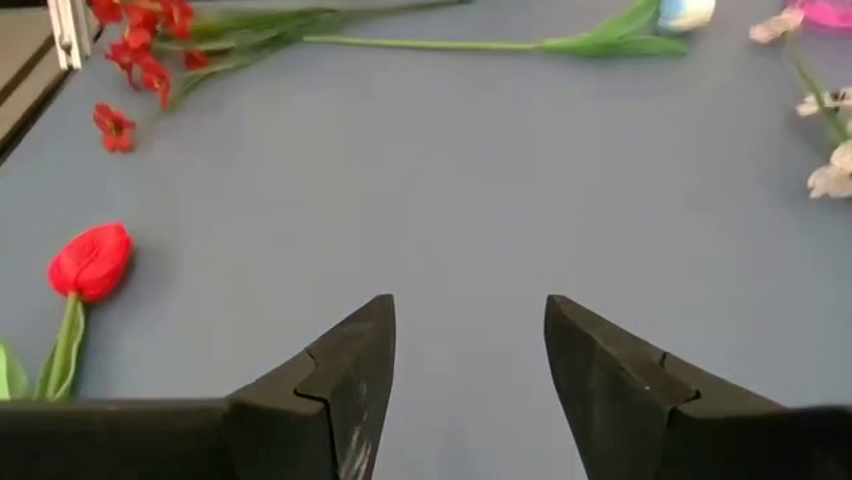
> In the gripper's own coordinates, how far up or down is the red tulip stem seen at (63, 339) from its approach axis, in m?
The up/down move of the end effector in its own frame that lines it up with the red tulip stem seen at (63, 339) is 0.063 m down.
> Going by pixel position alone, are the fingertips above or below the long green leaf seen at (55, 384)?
In the photo, the fingertips are above the long green leaf seen at (55, 384).
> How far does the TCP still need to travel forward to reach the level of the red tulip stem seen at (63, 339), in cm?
Around 8.4 cm to go.
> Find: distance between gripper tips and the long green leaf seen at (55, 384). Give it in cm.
It measures 21.3 cm.
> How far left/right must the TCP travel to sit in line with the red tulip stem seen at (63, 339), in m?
0.193 m left to line up with the red tulip stem seen at (63, 339).
